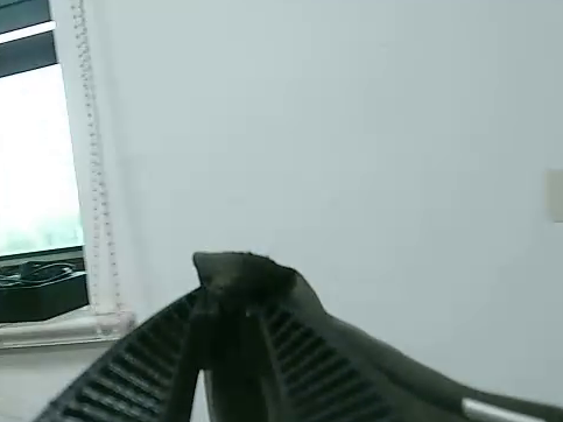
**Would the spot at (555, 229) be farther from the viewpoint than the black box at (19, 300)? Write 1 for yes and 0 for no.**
0

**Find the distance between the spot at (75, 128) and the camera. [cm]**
approx. 70.6 cm

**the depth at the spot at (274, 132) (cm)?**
approx. 66.8 cm

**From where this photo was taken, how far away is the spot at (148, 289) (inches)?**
approx. 27.5 in

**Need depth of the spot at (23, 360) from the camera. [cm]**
approx. 73.5 cm

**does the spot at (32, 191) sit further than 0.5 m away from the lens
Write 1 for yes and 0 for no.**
1

